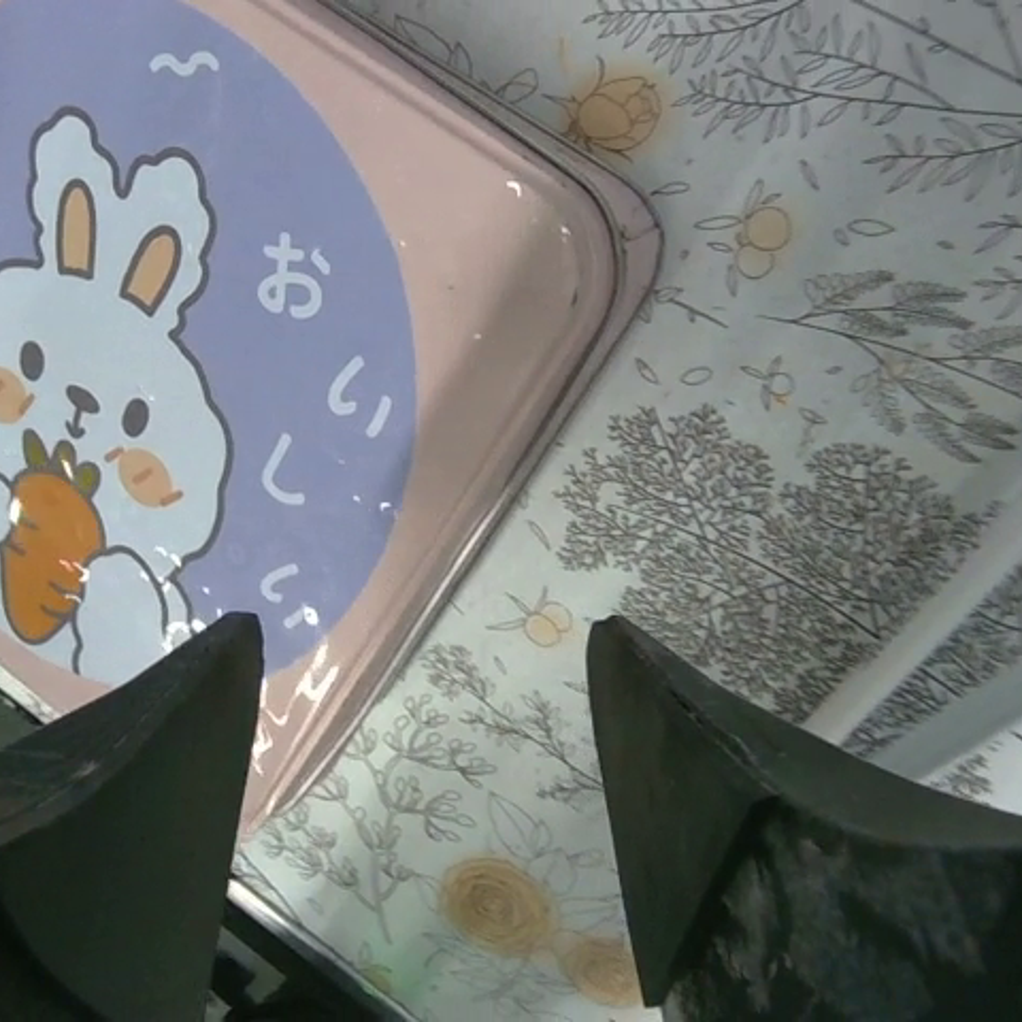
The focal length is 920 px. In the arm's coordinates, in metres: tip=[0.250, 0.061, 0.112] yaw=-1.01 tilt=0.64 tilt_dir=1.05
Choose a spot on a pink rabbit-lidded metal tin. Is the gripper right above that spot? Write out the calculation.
Pink rabbit-lidded metal tin: pixel (222, 288)
Where the gripper would land: (561, 467)
Error right in the image ~ -0.062 m
Error up in the image ~ 0.050 m
Image right, in the arm's axes = (cos(yaw), sin(yaw)) = (cos(-1.01), sin(-1.01)) = (0.532, -0.847)
Image up, in the arm's axes = (-sin(yaw), cos(yaw)) = (0.847, 0.532)
Move = error right * image right + error up * image up = -0.062 * (0.532, -0.847) + 0.050 * (0.847, 0.532) = (0.009, 0.079) m
Goal = tip + move = (0.250, 0.061) + (0.009, 0.079) = (0.259, 0.140) m
Distance to move = sqrt(0.009**2 + 0.079**2) = 0.080 m
Lined up (within 0.02 m)? 0.080 >= 0.02, so no
